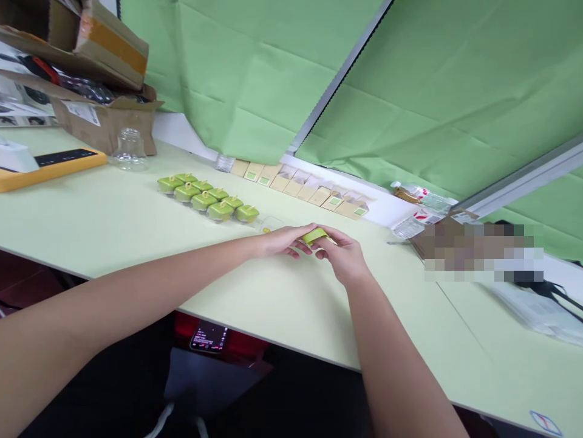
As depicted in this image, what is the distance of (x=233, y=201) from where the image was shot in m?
0.435

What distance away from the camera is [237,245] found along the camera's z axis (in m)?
0.291

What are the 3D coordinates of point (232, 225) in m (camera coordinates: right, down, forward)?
(-0.136, 0.018, 0.423)

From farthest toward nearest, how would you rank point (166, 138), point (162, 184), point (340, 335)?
point (166, 138)
point (162, 184)
point (340, 335)

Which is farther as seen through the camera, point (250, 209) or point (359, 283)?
point (250, 209)

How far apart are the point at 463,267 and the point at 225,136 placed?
3.103ft

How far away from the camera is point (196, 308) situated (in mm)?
245

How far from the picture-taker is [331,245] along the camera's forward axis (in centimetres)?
34.2

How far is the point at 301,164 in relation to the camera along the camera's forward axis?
2.157ft

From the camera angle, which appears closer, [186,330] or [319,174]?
[186,330]

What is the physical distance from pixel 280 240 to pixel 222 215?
153 millimetres

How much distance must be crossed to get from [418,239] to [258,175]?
0.646 metres

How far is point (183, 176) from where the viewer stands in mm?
425

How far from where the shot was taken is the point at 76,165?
345 mm

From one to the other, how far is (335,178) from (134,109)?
1.993ft

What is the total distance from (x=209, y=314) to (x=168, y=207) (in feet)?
0.934

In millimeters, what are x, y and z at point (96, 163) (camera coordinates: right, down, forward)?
(-435, -165, 380)

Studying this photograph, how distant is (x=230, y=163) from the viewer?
2.051 feet

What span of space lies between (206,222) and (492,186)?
3.244ft

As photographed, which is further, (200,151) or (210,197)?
(200,151)

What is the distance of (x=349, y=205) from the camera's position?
715 millimetres

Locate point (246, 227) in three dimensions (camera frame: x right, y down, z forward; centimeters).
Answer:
(-10.5, 2.7, 43.6)

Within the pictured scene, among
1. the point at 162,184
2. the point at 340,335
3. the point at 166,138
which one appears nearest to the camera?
the point at 340,335
